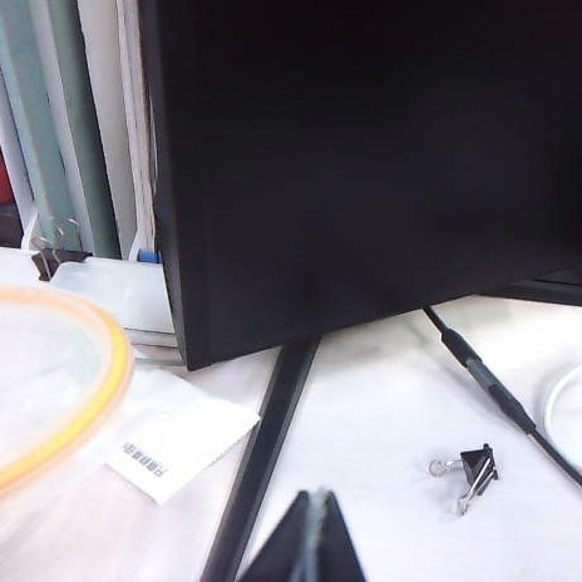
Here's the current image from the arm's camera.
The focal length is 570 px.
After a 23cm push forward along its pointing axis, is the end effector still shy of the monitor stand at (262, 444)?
no
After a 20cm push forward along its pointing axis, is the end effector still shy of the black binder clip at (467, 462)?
no
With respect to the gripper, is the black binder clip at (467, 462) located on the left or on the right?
Confirmed: right.
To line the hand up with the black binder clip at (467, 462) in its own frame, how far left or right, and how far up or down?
You'd move 5.7cm to the right and 14.9cm down.
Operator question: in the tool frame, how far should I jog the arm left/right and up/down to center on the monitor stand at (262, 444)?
Shift 5.4cm to the left and 15.3cm down.
